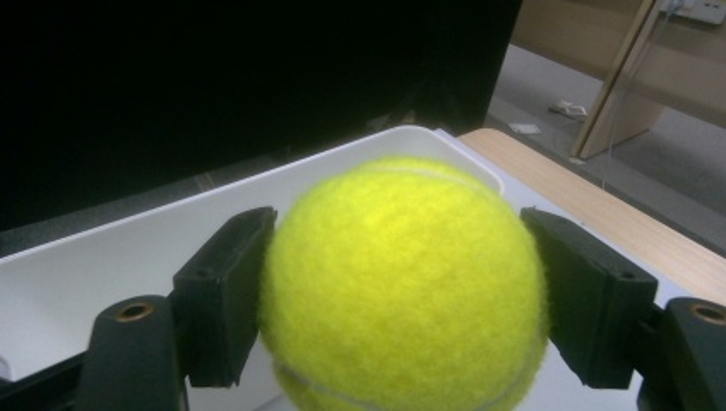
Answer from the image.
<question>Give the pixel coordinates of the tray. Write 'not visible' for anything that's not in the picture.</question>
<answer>(129, 249)</answer>
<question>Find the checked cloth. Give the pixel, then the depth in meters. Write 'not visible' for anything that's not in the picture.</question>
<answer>not visible</answer>
